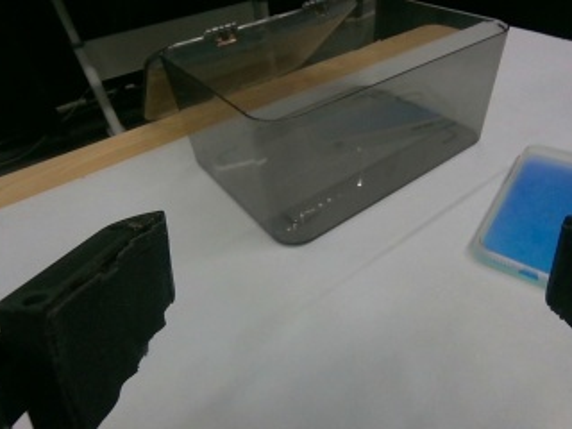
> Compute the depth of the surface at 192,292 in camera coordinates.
Approx. 256 mm.
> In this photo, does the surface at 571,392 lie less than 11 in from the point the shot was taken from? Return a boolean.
True
